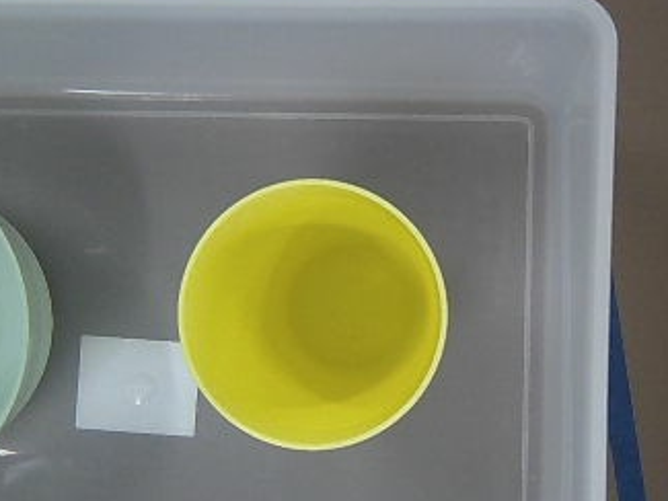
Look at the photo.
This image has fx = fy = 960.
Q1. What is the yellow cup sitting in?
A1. The yellow cup is sitting in a translucent plastic bin.

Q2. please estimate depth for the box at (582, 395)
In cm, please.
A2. 26.2 centimetres

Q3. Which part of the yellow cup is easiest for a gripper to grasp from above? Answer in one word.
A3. Rim

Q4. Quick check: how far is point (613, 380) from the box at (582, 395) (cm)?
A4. 8.3 centimetres

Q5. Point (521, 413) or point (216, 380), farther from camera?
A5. point (521, 413)

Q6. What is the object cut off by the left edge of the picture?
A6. It is a pale green, round object that is only partly in view.

